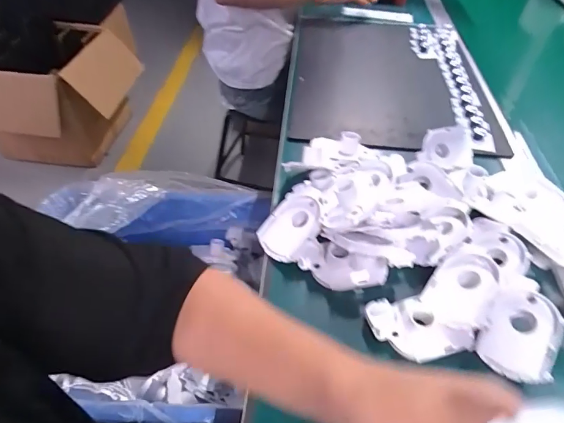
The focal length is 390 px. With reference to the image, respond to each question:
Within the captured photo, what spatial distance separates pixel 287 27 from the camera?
0.99m

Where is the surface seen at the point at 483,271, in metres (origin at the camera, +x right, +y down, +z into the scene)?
(0.215, 0.064, 0.407)

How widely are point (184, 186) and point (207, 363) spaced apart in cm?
52.4

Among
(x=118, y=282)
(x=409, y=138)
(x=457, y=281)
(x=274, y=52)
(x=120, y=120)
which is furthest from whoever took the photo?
(x=120, y=120)

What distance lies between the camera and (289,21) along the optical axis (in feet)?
3.27

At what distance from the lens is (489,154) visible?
0.60 metres

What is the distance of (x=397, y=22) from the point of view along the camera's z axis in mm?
924

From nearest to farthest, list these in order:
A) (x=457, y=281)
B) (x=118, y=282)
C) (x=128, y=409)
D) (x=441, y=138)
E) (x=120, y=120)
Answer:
(x=118, y=282) → (x=457, y=281) → (x=128, y=409) → (x=441, y=138) → (x=120, y=120)

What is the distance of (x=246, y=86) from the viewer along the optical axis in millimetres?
1060

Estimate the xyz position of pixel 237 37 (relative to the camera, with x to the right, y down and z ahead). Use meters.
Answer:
(-0.111, -0.438, 0.998)

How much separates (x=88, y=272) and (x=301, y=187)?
0.952 ft

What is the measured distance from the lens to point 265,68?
1016 millimetres

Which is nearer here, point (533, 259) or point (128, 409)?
point (533, 259)

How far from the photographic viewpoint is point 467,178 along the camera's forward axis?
52.8 centimetres

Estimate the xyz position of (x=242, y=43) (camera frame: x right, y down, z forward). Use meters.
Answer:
(-0.098, -0.419, 0.989)

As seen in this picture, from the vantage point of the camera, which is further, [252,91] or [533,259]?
[252,91]

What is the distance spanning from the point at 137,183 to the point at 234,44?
18.77 inches

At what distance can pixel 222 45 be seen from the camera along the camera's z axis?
3.519 feet

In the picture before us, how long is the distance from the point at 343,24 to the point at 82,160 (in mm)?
1057

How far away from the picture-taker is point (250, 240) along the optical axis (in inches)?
31.78

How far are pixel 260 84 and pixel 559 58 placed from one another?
0.90m

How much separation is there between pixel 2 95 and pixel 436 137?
1359mm

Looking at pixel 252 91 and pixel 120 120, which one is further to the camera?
pixel 120 120
